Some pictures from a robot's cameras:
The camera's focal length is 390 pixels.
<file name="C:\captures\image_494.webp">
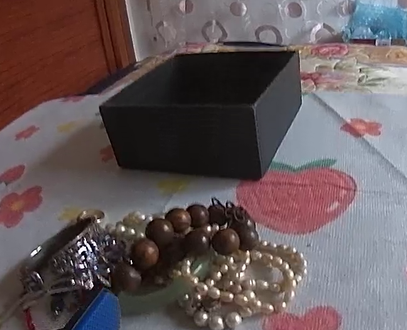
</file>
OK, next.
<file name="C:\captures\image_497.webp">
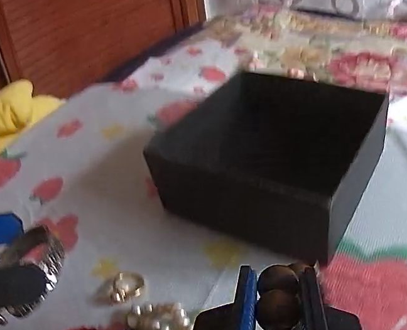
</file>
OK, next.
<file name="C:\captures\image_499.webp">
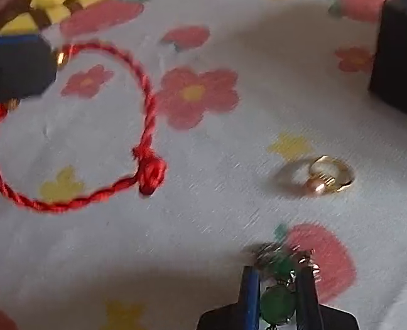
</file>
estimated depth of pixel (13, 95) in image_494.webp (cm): 104.2
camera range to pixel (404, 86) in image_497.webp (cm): 91.9
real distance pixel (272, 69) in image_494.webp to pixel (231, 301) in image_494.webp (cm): 23.2
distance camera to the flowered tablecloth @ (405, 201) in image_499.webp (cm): 14.9
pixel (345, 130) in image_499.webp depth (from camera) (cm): 18.1
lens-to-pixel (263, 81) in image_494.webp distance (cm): 35.1
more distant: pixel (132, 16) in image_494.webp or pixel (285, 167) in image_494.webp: pixel (132, 16) in image_494.webp
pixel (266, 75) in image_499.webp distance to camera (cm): 21.9
